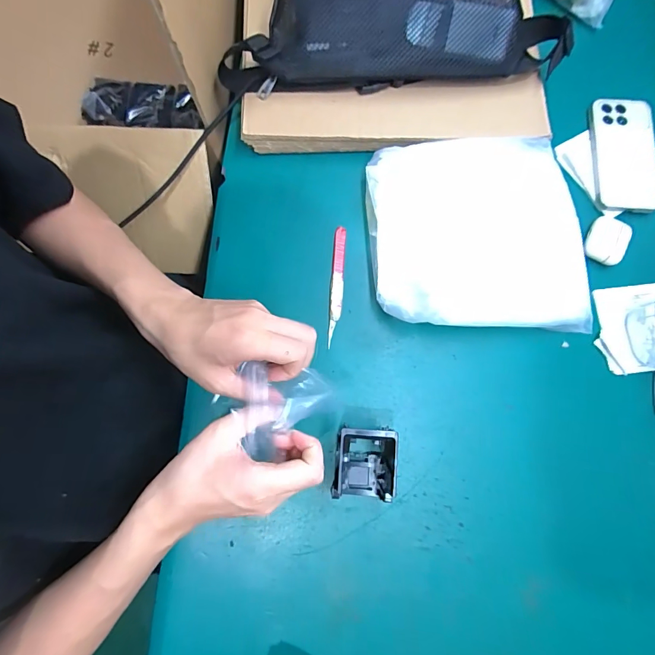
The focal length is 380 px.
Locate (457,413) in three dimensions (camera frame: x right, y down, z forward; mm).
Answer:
(150, 99, 443)

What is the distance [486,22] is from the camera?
431mm

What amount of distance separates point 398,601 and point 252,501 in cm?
24.4

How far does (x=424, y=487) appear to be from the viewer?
1.393 feet

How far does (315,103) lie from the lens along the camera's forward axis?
0.484 m

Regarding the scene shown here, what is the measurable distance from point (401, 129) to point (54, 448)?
0.474 m

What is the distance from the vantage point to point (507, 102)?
1.550ft

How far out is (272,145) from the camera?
1.562 ft

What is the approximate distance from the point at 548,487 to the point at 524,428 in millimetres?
68

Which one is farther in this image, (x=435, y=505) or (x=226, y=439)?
(x=435, y=505)

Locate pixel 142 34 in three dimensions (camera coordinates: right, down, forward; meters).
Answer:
(-0.356, -0.565, 0.741)

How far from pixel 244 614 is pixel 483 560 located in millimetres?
258

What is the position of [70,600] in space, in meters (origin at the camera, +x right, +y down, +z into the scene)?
(-0.196, 0.208, 0.293)

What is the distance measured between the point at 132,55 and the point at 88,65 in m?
0.095

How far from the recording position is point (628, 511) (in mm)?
426

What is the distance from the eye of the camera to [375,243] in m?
0.465

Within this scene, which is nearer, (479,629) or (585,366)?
(479,629)

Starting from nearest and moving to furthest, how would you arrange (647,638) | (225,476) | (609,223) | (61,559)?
(225,476) → (61,559) → (647,638) → (609,223)

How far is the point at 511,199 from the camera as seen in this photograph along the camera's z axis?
46.0 cm

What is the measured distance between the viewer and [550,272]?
44.5 cm

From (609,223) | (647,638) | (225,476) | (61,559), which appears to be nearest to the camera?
(225,476)

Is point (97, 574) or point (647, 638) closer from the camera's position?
point (97, 574)

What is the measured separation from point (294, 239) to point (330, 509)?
0.318m
